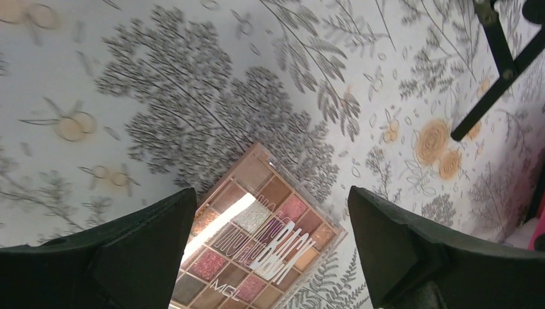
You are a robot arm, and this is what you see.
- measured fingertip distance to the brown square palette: 2 inches.
